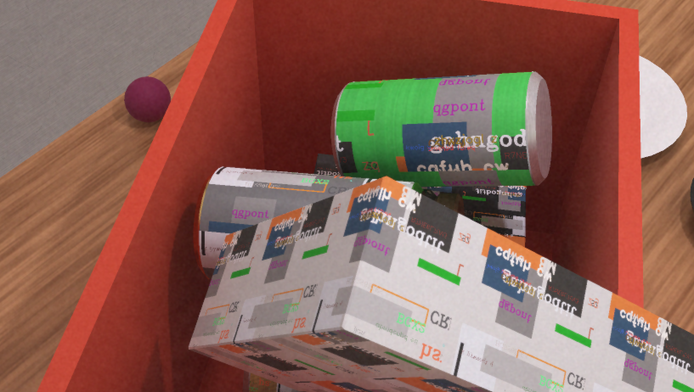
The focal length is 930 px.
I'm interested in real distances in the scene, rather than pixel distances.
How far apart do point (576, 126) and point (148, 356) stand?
333 millimetres

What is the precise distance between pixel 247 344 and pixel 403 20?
0.936 feet

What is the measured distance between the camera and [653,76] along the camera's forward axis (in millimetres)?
850

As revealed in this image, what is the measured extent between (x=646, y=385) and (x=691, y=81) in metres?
0.536

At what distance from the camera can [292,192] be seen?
506mm

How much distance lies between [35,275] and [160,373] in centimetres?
21.4

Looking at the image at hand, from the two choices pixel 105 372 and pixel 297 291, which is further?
pixel 105 372

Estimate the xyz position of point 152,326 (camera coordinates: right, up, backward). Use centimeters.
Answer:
(-10.8, -7.2, -51.4)

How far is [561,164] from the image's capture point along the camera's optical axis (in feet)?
2.236

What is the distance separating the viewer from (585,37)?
0.593 metres

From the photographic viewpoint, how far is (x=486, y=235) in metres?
0.375

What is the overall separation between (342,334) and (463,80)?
0.242m

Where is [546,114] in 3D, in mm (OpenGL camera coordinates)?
(118, 48, -547)

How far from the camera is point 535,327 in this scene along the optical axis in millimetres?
379

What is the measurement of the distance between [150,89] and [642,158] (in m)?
0.427

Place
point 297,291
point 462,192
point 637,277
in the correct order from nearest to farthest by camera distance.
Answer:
1. point 297,291
2. point 637,277
3. point 462,192

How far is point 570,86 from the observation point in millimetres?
625

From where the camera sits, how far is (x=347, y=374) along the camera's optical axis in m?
0.408

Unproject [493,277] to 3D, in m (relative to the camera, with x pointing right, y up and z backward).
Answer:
(0.059, -0.033, -0.372)

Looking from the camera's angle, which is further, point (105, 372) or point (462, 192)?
point (462, 192)

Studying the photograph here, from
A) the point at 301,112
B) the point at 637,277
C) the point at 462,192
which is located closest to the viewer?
the point at 637,277

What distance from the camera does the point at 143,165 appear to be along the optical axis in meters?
0.490
